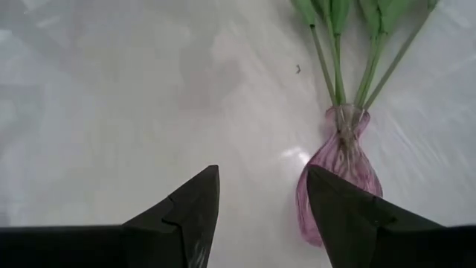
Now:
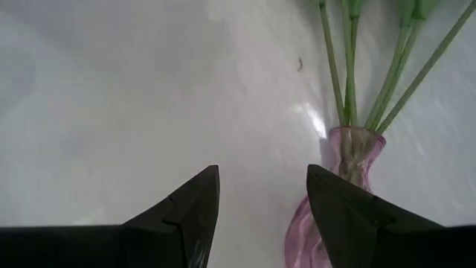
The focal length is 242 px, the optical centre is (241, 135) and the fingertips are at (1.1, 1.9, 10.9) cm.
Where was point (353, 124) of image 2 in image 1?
[343, 103]
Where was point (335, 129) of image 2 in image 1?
[329, 110]
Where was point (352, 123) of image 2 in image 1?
[343, 102]
